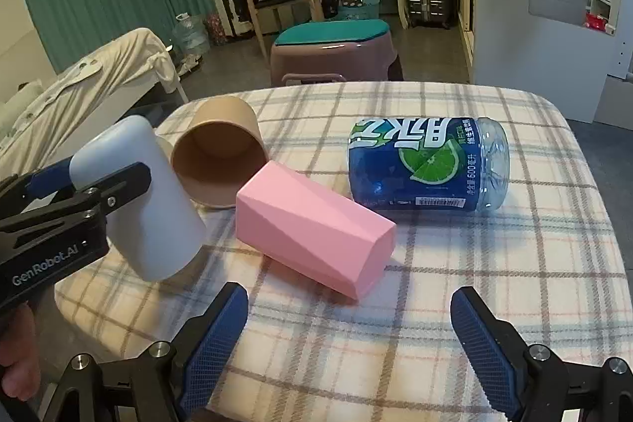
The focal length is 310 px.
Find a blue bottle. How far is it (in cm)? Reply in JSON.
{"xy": [404, 164], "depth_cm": 19.6}
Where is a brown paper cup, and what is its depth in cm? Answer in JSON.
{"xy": [221, 150], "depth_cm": 30.5}
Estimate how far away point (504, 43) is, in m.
0.938
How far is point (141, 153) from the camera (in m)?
0.151
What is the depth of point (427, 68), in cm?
149.7
